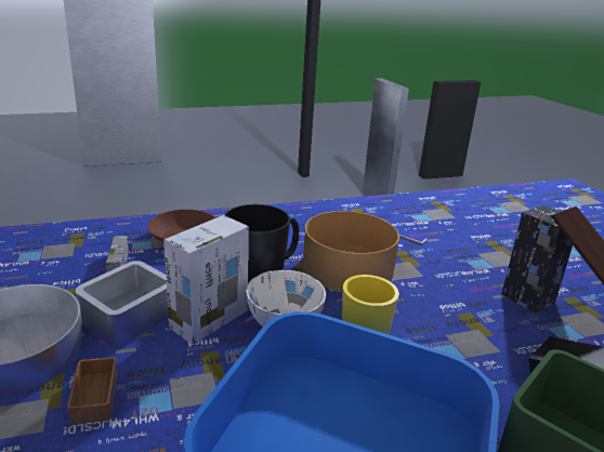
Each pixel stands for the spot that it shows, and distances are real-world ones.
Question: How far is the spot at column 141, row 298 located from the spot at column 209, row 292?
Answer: 8.4 cm

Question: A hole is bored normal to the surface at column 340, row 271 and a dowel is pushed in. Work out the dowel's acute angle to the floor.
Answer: 0°

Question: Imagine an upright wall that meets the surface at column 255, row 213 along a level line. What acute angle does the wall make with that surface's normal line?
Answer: 88°

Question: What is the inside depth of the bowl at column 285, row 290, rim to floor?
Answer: 4.5 cm

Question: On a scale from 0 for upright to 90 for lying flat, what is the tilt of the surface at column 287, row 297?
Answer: 34°

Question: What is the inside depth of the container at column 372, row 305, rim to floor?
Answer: 6.4 cm

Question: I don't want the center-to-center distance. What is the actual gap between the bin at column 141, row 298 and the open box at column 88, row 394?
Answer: 4.3 cm

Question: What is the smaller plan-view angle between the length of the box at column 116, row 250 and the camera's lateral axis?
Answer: 78°

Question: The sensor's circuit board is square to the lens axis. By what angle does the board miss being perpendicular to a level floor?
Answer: 26°

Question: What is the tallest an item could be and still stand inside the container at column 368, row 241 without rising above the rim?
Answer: 5.8 cm

